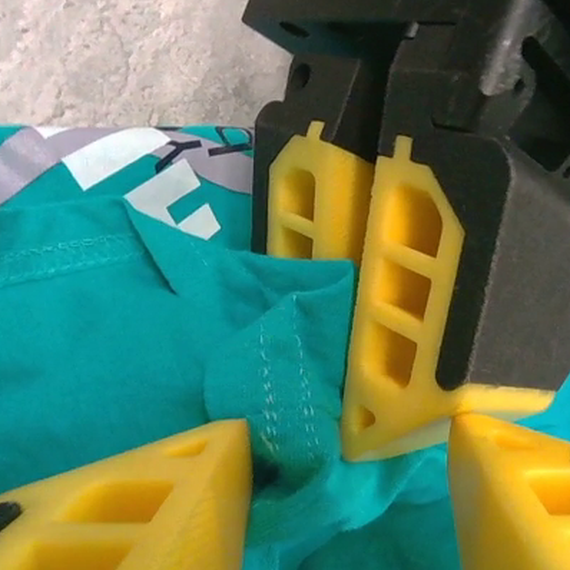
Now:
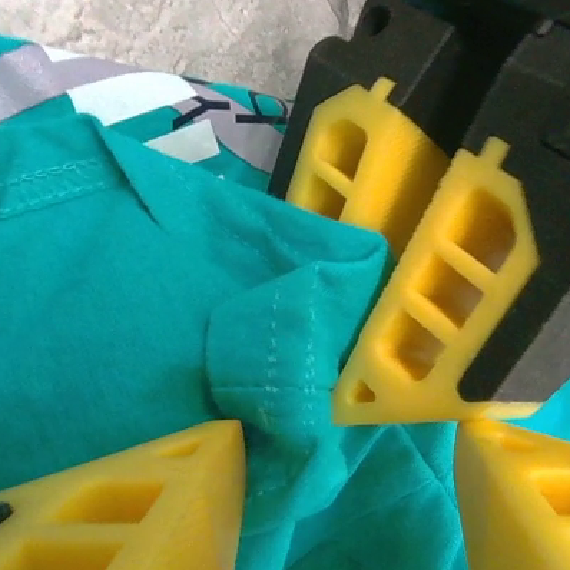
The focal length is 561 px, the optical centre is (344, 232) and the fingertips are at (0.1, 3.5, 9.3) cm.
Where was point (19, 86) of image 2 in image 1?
[22, 163]
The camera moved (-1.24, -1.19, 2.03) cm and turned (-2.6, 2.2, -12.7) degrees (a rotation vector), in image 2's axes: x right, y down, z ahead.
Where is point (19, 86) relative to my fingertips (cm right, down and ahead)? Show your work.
Same point in image 1: (22, 163)
Lens distortion: small
With the camera's turn undone = (22, 163) rotated by (2.6, -2.2, 12.7) degrees = (16, 61)
Disparity in y = 61 - 86 = -25 px
Pixels from centre = 61 - 232 = -171 px
Depth = (focal length * move down - pixels from centre * move ahead) / disparity = (561 * (-1.19) - (-171) * 2.03) / (-25) = (-667.59 - (-347.13)) / (-25) = -320.46 / (-25) = 12.8 cm
Right of the camera = (x - centre x) * depth / focal length = (19 - 344) * 12.8 / 561 = -7.4 cm
Down from the camera = (y - centre y) * depth / focal length = (86 - 232) * 12.8 / 561 = -3.3 cm
Offset = (right, down, depth) - fingertips = (-7.4, -3.3, 12.8) - (0.1, 3.5, 9.3) = (-7.5, -6.8, 3.5) cm
Would the fingertips close on that exact spot? no
